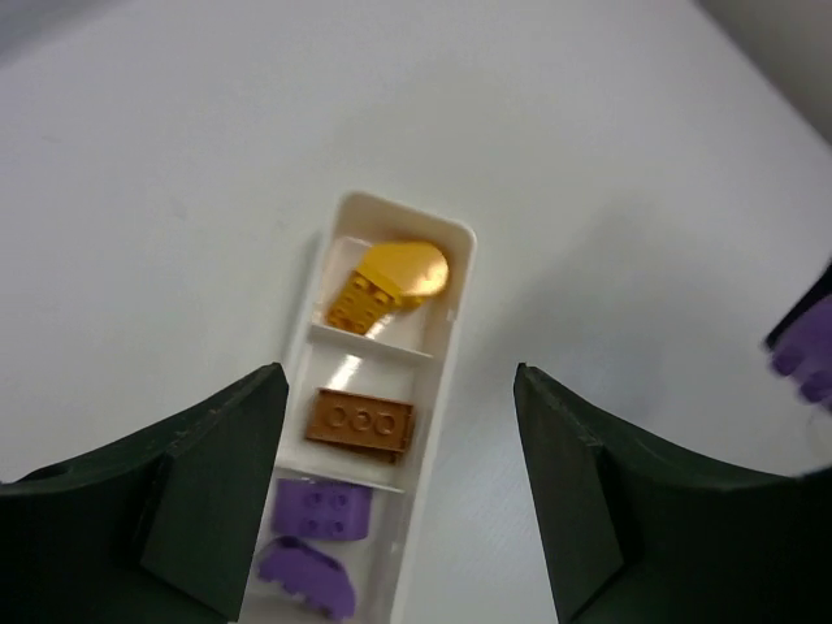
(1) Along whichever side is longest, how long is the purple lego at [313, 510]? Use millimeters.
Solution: About 59mm.
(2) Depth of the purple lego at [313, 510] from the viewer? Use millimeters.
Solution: About 313mm.
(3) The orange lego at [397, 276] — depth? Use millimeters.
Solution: About 349mm.
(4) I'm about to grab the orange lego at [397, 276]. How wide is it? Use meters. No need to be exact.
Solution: About 0.04m.
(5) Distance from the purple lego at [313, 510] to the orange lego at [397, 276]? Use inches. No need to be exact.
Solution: About 6in.
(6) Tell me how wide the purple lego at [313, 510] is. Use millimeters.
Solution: About 34mm.
